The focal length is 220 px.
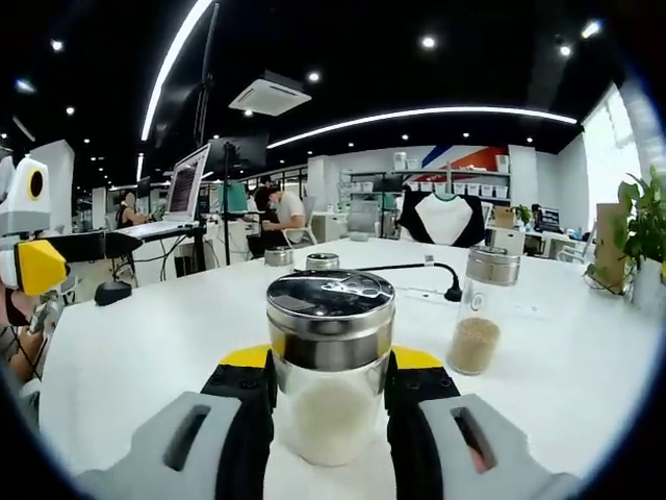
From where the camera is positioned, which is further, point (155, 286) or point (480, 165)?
point (480, 165)

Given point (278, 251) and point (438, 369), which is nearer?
point (438, 369)

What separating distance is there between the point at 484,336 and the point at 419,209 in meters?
1.017

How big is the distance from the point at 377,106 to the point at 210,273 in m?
4.057

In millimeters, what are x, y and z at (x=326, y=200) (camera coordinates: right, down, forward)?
(-123, -1335, 5833)

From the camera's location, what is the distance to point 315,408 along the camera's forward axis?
0.246ft

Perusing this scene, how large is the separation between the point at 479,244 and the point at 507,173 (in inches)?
152.31

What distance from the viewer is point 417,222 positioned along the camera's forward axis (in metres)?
1.057

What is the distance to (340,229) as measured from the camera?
3.364 meters

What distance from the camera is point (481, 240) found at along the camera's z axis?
2.967 ft

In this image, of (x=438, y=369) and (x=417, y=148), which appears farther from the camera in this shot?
(x=417, y=148)

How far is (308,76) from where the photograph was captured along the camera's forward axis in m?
2.167

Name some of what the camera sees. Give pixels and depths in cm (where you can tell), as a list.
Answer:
- shiny metal cap (330, 365): 6.9 cm
- white table (146, 333)

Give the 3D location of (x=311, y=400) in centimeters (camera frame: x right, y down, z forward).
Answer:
(-0.8, 6.1, 7.4)

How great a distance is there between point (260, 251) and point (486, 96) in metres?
3.971

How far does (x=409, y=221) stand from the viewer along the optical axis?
1074 millimetres

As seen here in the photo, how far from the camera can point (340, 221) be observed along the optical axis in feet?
10.981

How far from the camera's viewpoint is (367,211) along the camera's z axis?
10.944 ft
